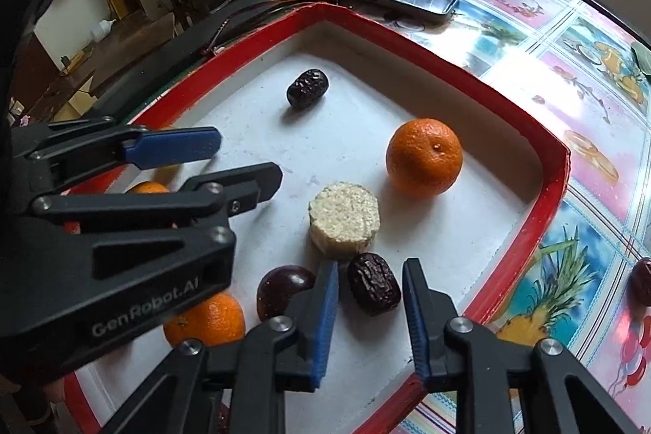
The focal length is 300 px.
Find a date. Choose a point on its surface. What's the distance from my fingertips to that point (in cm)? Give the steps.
Where the fingertips would meet: at (370, 277), depth ≈ 12.9 cm
Date: at (374, 283), depth ≈ 11.6 cm
Forward = object depth - fingertip depth = 11.6 - 12.9 = -1.3 cm
Right of the fingertips ≈ 0.2 cm
Down from the fingertips ≈ -0.1 cm
Distance = √(forward² + right² + down²) = √((-1.3)² + 0.2² + (-0.1)²) = 1.3 cm
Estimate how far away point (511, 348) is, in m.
0.070
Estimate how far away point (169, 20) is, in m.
0.757
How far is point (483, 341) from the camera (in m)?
0.068
